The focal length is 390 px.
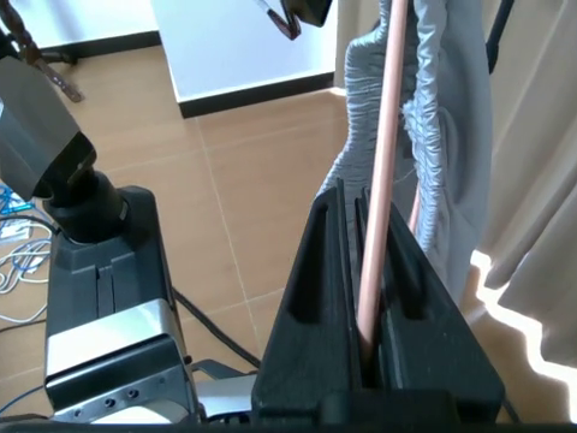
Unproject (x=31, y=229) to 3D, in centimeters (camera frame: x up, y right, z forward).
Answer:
(-4.8, -97.5, 158.0)

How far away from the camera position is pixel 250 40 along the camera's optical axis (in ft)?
6.279

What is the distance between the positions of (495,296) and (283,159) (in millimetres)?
1022

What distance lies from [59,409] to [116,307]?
123 mm

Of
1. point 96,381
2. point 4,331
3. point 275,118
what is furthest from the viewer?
point 275,118

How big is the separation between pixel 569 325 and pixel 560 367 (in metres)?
0.138

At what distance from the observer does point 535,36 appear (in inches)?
31.20

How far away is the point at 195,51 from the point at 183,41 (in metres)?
0.068

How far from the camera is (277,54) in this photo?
1.993 meters

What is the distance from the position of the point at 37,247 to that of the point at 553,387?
1751 mm

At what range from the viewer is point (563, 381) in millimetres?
990

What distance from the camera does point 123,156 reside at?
188.7 centimetres

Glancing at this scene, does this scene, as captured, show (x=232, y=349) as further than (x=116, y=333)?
Yes

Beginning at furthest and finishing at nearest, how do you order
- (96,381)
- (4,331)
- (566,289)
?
(4,331) > (566,289) > (96,381)

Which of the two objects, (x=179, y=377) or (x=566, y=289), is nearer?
(x=179, y=377)

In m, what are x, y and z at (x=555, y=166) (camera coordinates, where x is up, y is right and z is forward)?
(0.116, 0.620, 0.850)

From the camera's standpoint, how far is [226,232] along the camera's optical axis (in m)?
1.527

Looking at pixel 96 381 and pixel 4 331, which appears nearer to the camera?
pixel 96 381

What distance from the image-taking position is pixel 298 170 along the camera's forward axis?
1.691 m

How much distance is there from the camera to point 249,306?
130.8 cm

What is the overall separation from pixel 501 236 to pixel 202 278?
987mm

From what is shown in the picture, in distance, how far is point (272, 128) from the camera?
6.226ft

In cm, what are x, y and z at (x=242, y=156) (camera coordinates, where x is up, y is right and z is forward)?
(27.0, -20.3, 180.2)
